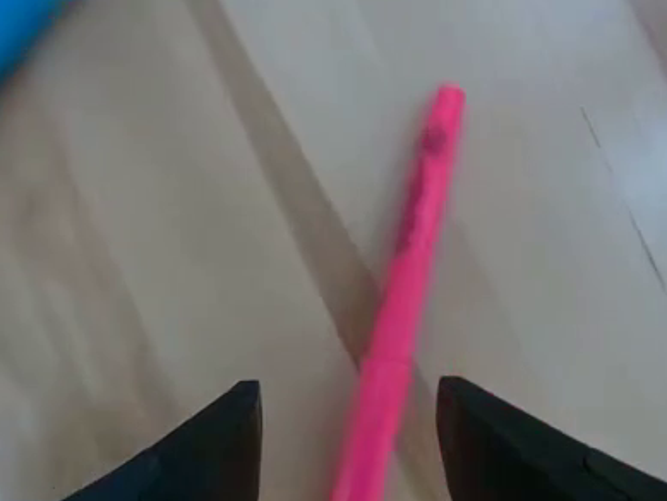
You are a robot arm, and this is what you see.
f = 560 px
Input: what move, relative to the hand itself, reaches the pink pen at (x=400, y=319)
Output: right: 0.5 in, up: 0.3 in and forward: 1.1 in
